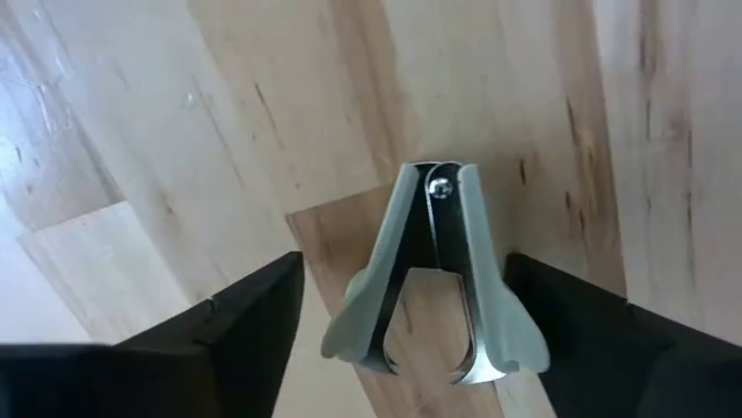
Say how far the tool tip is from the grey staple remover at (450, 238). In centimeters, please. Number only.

3.0

